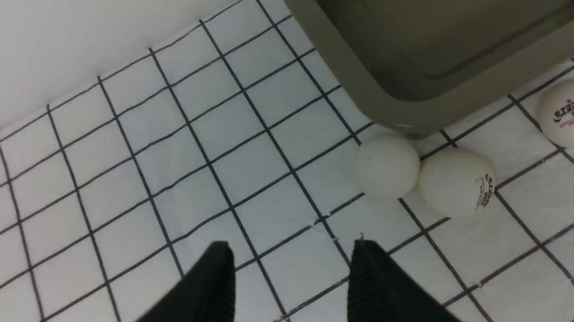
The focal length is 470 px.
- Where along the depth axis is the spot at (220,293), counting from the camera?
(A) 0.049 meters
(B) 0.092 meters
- (B) 0.092 meters
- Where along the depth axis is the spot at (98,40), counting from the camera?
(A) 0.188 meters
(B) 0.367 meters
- (B) 0.367 meters
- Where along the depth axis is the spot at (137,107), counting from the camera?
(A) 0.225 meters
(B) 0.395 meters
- (B) 0.395 meters
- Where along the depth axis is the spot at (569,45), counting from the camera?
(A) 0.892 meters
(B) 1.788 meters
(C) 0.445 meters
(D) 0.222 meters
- (D) 0.222 meters
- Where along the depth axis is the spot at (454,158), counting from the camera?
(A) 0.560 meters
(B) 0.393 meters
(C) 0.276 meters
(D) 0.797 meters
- (C) 0.276 meters
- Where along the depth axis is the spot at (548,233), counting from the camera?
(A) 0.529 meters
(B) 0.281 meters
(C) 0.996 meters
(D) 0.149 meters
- (B) 0.281 meters
